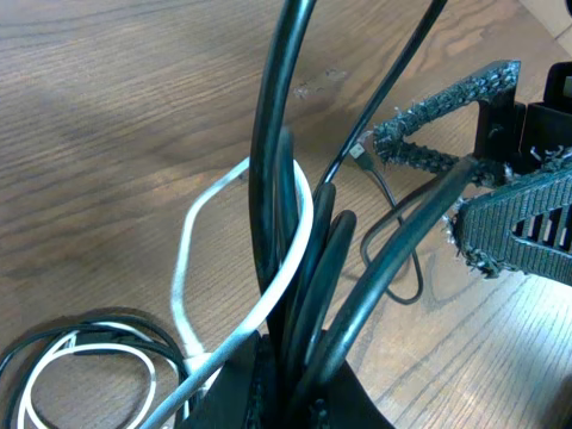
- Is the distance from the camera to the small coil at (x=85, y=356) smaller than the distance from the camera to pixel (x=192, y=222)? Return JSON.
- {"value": true}
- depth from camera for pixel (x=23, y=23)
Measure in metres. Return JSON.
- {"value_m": 0.351}
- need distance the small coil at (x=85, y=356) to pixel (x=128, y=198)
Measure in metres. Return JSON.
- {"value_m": 0.124}
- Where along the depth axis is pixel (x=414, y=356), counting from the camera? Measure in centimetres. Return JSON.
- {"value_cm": 34.9}
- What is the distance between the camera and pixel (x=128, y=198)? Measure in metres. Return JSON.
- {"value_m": 0.321}
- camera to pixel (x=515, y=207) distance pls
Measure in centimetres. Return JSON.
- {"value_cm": 10.9}
